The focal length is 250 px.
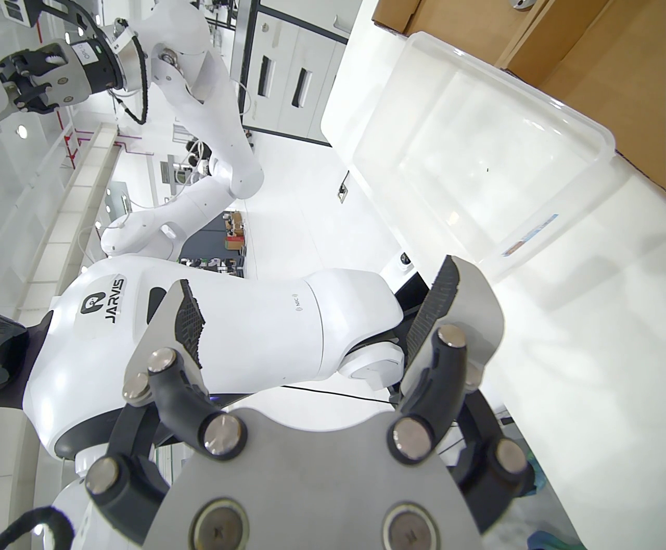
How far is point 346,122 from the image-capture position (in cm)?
65.8

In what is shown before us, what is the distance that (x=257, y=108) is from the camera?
2.856ft

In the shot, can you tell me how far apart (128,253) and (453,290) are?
590mm

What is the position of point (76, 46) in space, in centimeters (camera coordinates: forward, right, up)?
(24.5, -26.6, 24.3)

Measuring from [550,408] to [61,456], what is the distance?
0.618 meters

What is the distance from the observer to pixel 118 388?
0.296 meters

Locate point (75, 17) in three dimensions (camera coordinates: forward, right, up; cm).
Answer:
(24.1, -27.1, 27.9)

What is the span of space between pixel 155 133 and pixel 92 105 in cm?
128.2

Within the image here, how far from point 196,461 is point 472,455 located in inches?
2.73

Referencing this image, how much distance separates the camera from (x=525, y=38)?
21.7 cm

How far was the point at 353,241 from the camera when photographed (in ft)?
6.055

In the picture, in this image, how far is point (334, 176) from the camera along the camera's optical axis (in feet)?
6.640

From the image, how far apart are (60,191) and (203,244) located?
265.5cm

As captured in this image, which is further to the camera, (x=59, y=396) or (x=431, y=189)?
(x=431, y=189)

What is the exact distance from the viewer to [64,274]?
3.829 meters

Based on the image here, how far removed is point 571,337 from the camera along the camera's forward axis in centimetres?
24.6

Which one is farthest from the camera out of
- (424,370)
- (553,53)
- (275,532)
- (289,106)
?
(289,106)

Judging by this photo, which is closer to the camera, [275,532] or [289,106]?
[275,532]

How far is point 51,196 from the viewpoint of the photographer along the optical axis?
153.46 inches

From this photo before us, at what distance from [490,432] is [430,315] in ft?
0.126

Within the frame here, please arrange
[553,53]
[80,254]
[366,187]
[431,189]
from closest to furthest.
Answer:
[553,53], [431,189], [366,187], [80,254]

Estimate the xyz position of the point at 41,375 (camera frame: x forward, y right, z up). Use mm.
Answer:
(296, -352, -139)

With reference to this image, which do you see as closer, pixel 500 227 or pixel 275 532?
pixel 275 532
